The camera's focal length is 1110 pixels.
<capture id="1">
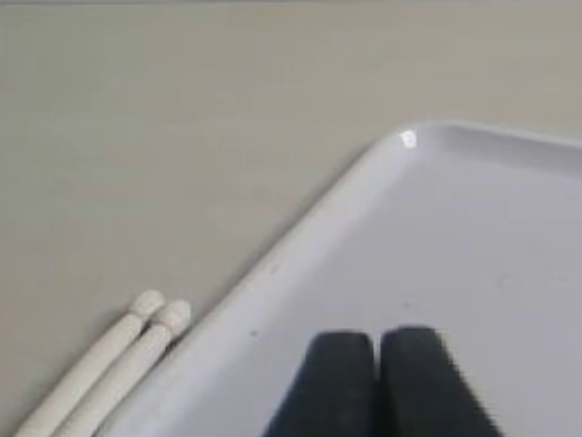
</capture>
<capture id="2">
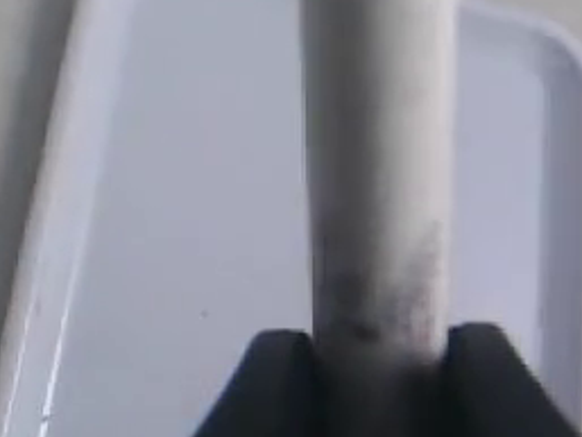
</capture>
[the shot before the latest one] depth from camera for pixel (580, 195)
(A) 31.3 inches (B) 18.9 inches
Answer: (B) 18.9 inches
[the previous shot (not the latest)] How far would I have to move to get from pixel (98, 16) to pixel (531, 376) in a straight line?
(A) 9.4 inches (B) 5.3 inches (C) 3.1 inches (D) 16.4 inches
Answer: (D) 16.4 inches
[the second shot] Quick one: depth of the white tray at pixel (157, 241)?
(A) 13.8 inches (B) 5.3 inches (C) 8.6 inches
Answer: (A) 13.8 inches
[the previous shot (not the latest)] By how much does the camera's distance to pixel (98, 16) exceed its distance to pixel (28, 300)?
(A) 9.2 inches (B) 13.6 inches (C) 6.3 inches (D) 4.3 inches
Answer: (A) 9.2 inches
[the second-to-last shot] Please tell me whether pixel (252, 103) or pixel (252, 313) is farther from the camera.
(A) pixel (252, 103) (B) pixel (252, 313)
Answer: (A) pixel (252, 103)
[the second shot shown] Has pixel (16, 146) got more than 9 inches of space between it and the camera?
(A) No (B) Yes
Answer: (B) Yes
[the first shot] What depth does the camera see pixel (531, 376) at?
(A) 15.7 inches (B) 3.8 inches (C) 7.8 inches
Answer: (A) 15.7 inches
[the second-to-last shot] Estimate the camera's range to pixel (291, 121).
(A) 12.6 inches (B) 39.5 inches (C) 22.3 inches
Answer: (C) 22.3 inches
